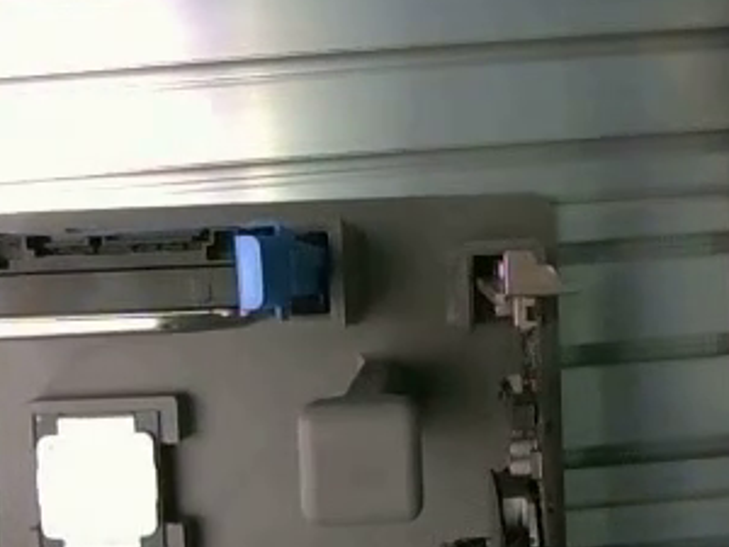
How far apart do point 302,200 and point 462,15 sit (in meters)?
0.094

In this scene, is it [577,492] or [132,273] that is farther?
[577,492]

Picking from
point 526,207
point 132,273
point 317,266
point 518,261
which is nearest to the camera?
point 132,273

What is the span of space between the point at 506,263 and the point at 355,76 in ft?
0.496

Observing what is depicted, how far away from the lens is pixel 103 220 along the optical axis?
37.6 cm

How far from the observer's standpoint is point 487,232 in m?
0.363

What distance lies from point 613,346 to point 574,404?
27mm

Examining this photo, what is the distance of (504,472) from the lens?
0.304 m

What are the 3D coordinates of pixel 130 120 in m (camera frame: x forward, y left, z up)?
(0.379, 0.090, 0.059)

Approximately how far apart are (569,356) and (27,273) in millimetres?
213

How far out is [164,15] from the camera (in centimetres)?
37.7

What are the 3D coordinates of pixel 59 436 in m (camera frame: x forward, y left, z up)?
(0.358, 0.111, -0.060)

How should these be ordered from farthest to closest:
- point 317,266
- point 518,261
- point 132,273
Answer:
point 317,266 → point 518,261 → point 132,273

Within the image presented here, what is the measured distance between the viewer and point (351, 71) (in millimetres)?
371

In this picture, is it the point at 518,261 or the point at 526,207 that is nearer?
the point at 518,261

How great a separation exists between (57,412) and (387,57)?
181mm

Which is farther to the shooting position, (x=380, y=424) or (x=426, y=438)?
(x=426, y=438)

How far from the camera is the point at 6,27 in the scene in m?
0.383

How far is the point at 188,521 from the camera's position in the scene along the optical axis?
0.369 metres

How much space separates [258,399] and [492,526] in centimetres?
10.2

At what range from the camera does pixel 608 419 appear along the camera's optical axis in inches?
14.34

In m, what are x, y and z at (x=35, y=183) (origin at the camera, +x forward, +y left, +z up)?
(0.384, 0.127, 0.035)

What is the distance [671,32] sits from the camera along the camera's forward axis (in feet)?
1.183
